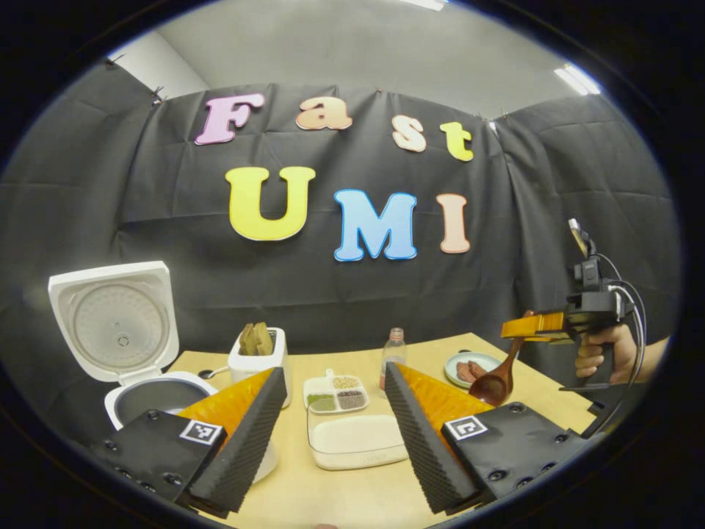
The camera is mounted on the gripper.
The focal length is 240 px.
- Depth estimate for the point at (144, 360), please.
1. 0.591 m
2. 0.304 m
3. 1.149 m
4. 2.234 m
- 2
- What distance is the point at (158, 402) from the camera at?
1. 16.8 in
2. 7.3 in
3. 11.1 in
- 3
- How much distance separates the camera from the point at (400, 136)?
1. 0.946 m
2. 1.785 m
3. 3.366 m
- 1
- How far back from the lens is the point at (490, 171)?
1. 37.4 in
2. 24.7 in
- 1
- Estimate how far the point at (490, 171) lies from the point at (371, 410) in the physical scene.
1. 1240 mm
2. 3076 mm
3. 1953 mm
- 1
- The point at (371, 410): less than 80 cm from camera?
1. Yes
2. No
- 1
